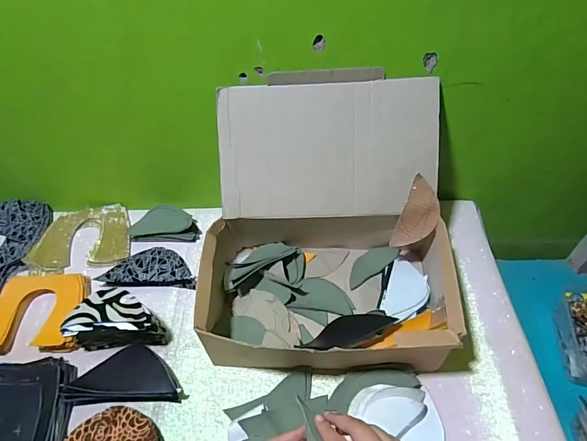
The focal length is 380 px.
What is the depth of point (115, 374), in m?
0.51
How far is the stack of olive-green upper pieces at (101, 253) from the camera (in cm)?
69.8
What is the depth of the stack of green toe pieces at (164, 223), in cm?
68.9
